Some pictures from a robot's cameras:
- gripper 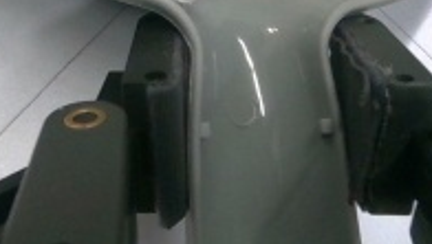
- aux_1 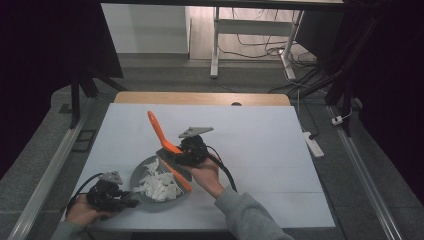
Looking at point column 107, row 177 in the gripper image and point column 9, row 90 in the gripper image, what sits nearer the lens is point column 107, row 177 in the gripper image.
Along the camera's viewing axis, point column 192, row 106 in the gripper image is 3.5 inches out.
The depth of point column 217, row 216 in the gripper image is 3.3 inches.
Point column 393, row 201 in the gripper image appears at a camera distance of 3.3 inches.
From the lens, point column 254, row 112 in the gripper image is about 3.6 inches away.
